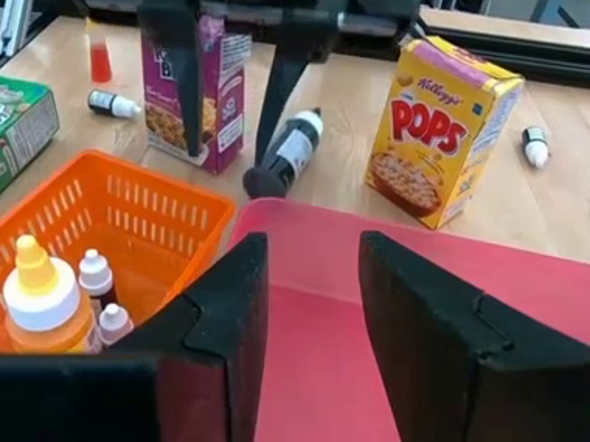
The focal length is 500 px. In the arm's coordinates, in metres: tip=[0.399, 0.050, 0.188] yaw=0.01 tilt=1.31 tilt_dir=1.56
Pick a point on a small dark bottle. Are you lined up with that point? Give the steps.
Small dark bottle: pixel (291, 152)
Going straight down, the gripper lands: below the image
Gap right in the image ≈ 0.020 m
Gap up in the image ≈ 0.241 m
Image right, in the arm's axes = (cos(yaw), sin(yaw)) = (cos(0.01), sin(0.01)) = (1.000, 0.010)
Image up, in the arm's axes = (-sin(yaw), cos(yaw)) = (-0.010, 1.000)
Move = gap right × image right + gap up × image up = 0.020 × (1.000, 0.010) + 0.241 × (-0.010, 1.000) = (0.018, 0.241) m
Goal = tip + move = (0.399, 0.050) + (0.018, 0.241) = (0.417, 0.291) m
Length of the move = √(0.018² + 0.241²) = 0.242 m
Lined up (within 0.02 m)? 0.242 ≥ 0.02, so no
